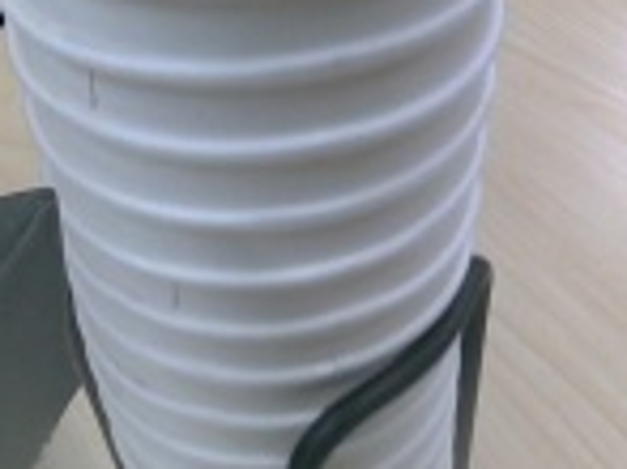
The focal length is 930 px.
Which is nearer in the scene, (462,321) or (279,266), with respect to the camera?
(279,266)

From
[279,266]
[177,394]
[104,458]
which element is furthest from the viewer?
[104,458]

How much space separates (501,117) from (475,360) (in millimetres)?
233

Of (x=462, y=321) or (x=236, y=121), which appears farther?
(x=462, y=321)

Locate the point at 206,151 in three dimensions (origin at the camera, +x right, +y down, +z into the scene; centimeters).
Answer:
(-1.6, -1.2, 13.8)

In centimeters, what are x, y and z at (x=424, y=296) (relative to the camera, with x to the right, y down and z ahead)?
(2.1, 1.1, 17.6)

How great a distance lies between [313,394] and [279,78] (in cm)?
7.2

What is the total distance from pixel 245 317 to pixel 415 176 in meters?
0.039

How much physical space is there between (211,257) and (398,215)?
3.2 centimetres

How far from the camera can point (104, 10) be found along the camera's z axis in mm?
126

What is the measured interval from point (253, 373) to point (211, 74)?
0.066 m

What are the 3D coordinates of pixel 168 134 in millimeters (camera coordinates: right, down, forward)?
(-21, -15, 138)

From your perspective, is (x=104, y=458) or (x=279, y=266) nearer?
(x=279, y=266)

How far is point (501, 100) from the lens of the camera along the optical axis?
0.450 metres

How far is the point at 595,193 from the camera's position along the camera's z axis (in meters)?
0.400

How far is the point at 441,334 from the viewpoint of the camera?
186 millimetres

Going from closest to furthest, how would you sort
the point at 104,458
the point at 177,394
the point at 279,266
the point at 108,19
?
the point at 108,19
the point at 279,266
the point at 177,394
the point at 104,458

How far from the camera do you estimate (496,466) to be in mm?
311

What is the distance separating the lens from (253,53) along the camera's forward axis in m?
0.127

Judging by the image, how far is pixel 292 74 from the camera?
129mm

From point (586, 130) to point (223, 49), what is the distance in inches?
13.26

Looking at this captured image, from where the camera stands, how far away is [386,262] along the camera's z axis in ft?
0.532

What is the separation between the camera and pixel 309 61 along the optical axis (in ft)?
0.420
